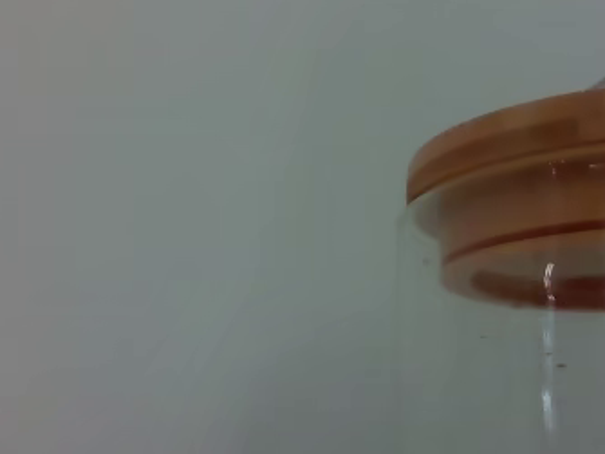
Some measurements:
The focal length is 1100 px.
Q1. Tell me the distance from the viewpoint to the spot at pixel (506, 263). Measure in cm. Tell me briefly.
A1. The z-distance from the camera to the spot at pixel (506, 263) is 28.1 cm.

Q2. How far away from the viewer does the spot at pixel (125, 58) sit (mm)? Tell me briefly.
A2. From the viewpoint of this photo, the spot at pixel (125, 58) is 432 mm away.

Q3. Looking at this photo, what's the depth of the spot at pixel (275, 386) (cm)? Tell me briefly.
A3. Seen from the camera, the spot at pixel (275, 386) lies at a depth of 40.4 cm.

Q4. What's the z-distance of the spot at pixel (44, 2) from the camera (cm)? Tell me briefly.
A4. The range from the camera to the spot at pixel (44, 2) is 43.5 cm.

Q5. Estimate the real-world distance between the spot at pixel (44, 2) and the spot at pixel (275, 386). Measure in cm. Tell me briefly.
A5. Going straight from the spot at pixel (44, 2) to the spot at pixel (275, 386) covers 17.3 cm.

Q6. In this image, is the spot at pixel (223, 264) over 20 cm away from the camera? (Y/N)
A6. Y

